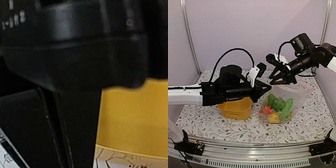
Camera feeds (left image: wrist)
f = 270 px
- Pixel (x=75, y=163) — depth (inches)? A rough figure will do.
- 4 inches
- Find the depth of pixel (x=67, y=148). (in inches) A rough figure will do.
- 4 inches
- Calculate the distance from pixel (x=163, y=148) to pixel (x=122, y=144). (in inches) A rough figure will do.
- 3 inches
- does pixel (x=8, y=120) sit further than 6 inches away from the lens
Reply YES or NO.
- NO
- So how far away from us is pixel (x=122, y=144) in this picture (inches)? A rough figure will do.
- 17 inches
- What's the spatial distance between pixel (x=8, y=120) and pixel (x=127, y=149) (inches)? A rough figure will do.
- 15 inches
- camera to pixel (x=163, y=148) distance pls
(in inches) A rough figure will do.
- 18 inches
